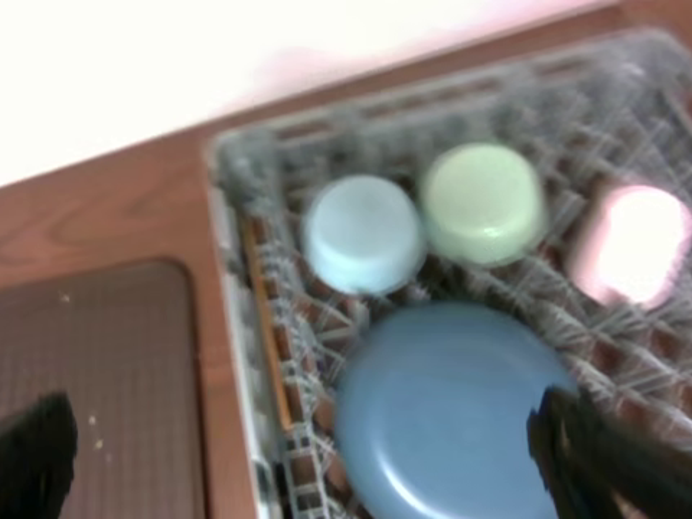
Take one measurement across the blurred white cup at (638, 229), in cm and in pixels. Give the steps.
Actual size ≈ 10.3 cm
Endpoints: (606, 303), (657, 187)
Size in the image = √((657 - 606)² + (303 - 187)²) = 127 px
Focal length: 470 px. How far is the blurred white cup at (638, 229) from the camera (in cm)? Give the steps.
Distance = focal length · actual size / size in the image = 470 · 10.3 / 127 = 38.1 cm
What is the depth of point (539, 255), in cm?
47.6
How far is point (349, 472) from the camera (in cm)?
36.0
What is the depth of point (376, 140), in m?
0.54
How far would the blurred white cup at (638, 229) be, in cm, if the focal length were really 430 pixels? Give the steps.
Distance = focal length · actual size / size in the image = 430 · 10.3 / 127 = 34.9 cm
